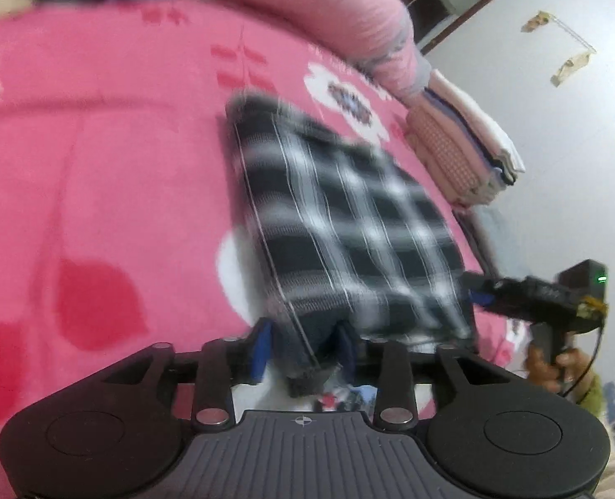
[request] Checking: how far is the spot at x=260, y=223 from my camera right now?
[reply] 19 centimetres
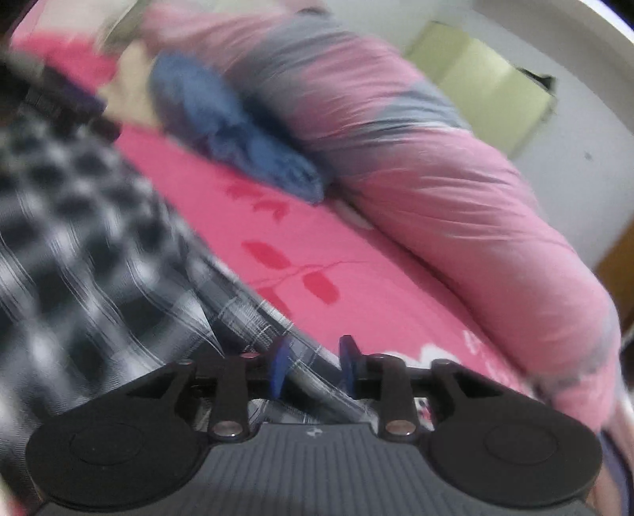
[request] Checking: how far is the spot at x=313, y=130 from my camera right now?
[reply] 48 centimetres
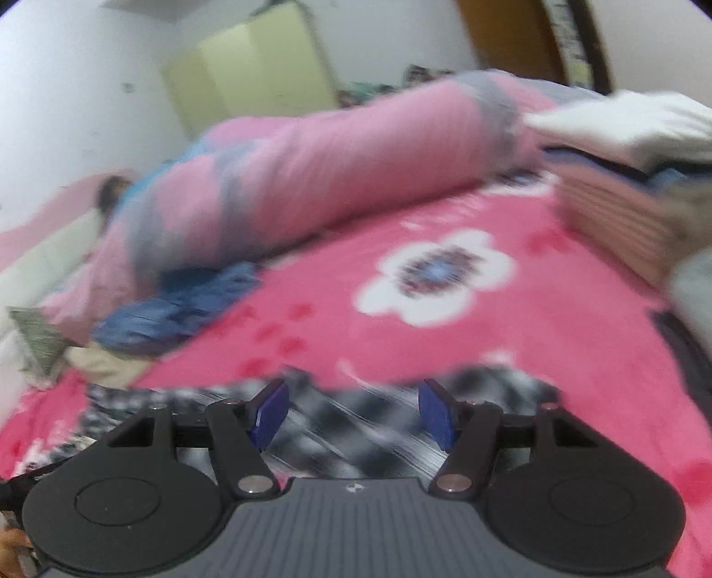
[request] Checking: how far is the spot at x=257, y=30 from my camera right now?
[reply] 163 centimetres
